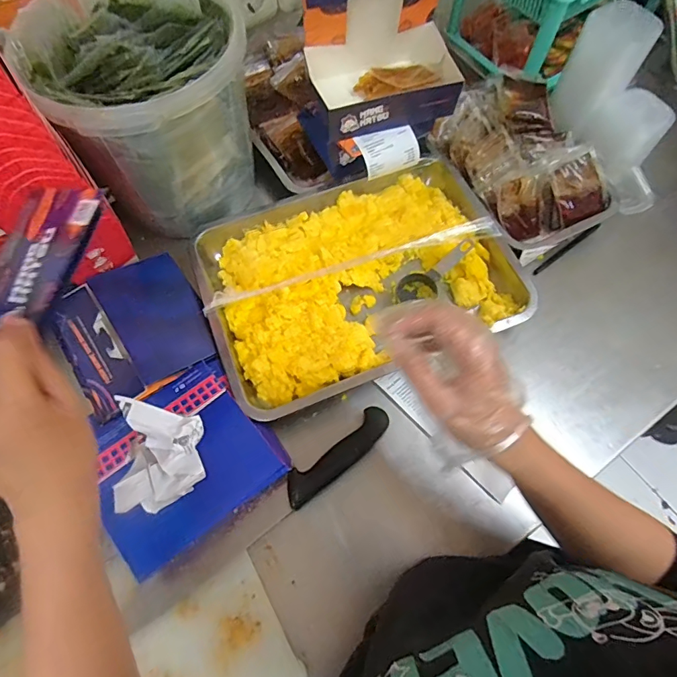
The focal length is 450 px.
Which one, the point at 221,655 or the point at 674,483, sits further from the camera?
the point at 674,483

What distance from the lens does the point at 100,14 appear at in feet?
1.810

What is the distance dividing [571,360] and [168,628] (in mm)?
554

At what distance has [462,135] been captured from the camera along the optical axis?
2.165 ft

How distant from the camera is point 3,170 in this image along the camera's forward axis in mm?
388

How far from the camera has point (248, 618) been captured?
453 mm

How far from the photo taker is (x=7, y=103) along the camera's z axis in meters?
0.356

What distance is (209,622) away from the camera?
1.474 feet

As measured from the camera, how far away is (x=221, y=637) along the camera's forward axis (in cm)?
44.5

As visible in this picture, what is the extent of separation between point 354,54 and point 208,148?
0.267m

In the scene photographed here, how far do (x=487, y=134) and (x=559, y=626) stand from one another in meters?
0.623

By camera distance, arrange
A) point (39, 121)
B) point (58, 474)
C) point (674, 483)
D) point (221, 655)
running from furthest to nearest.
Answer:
point (674, 483) > point (221, 655) > point (39, 121) > point (58, 474)

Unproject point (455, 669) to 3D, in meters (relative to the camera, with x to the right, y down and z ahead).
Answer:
(0.066, 0.188, 0.255)

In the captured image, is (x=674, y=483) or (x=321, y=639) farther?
(x=674, y=483)

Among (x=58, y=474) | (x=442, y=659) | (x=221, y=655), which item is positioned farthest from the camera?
(x=221, y=655)

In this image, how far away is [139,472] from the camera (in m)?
0.443

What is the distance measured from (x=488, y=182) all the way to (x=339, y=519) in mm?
487

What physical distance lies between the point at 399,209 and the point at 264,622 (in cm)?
53.4

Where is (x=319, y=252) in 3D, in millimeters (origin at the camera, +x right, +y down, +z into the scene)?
(-26, -117, 609)

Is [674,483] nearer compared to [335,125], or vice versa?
[335,125]

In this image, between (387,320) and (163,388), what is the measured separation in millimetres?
309

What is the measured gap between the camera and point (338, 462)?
1.714 ft

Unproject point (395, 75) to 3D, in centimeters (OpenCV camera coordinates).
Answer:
(7.6, -35.2, 59.9)
